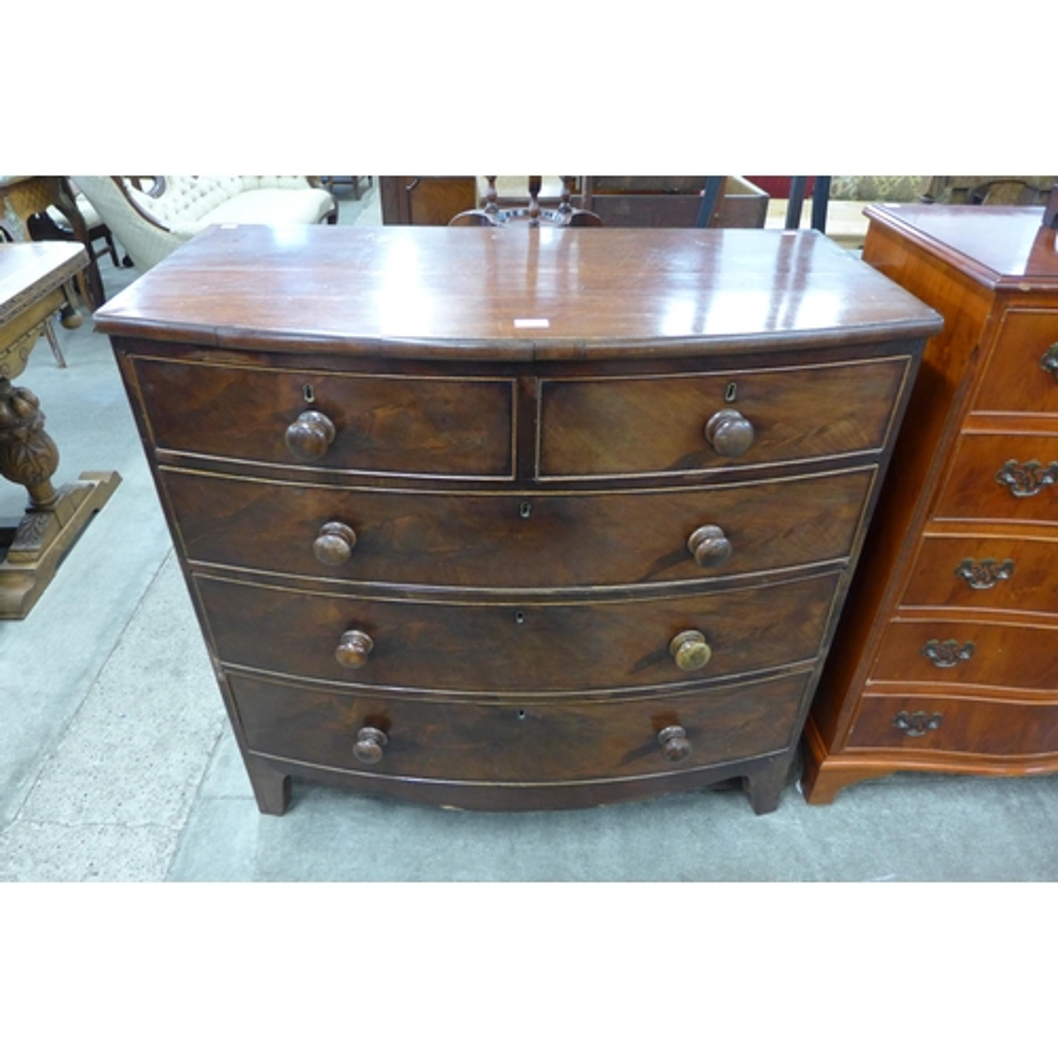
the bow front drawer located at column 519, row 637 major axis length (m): 0.90
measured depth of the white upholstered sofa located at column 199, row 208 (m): 4.43
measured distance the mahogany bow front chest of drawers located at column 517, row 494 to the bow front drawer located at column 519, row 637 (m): 0.26
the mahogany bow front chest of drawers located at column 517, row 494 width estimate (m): 0.99
